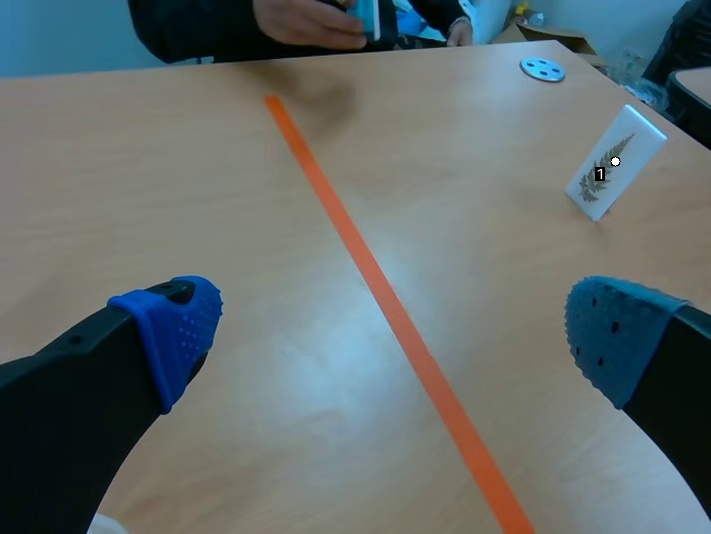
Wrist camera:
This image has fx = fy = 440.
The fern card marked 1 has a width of 5.4 cm.
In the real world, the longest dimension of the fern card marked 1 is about 11.0 cm.
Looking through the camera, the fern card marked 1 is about 45.8 cm away.
